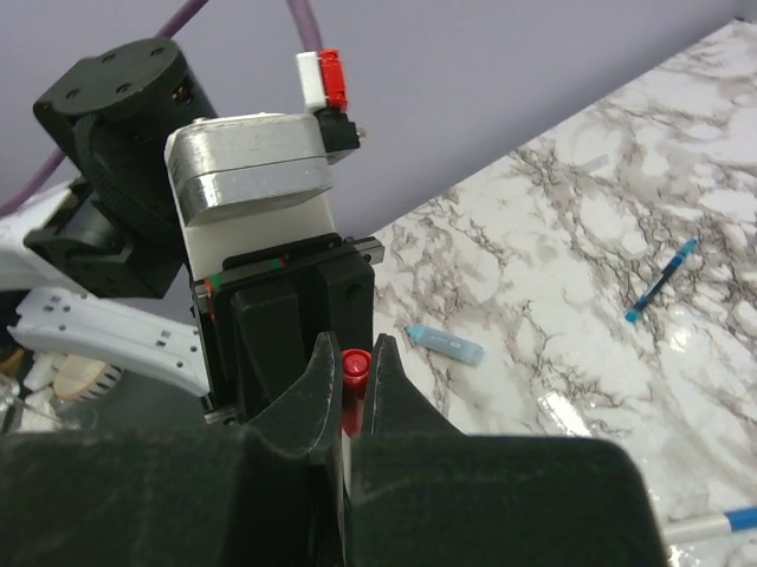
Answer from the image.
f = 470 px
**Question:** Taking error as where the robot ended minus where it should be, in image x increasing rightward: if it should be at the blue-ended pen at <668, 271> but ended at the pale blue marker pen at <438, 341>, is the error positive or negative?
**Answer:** Negative

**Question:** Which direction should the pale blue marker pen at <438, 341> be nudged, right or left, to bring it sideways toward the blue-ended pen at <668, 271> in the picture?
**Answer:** Right

